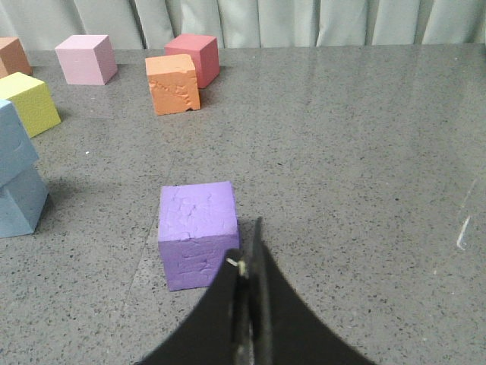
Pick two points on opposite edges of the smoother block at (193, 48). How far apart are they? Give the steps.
Actual size: about 8.3 cm
Opposite edges: (180, 35), (218, 74)
Size in the image = sqrt((218 - 180)^2 + (74 - 35)^2) = 54 px
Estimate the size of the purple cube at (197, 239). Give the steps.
Actual size: about 8.1 cm
Opposite edges: (192, 184), (203, 286)
Size in the image = sqrt((203 - 192)^2 + (286 - 184)^2) = 103 px
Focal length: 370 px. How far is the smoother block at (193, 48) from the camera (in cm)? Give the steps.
Distance from the camera = focal length * actual size / size in the image = 370 * 8.3 / 54 = 56.9 cm
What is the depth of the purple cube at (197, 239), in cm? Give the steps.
Distance from the camera = focal length * actual size / size in the image = 370 * 8.1 / 103 = 29.1 cm
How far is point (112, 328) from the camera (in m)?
0.279
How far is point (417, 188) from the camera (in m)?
0.384
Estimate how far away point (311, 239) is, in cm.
33.7
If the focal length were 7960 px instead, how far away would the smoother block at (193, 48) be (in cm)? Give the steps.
Distance from the camera = focal length * actual size / size in the image = 7960 * 8.3 / 54 = 1223.5 cm
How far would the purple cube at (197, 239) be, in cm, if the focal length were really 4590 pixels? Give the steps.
Distance from the camera = focal length * actual size / size in the image = 4590 * 8.1 / 103 = 361.0 cm
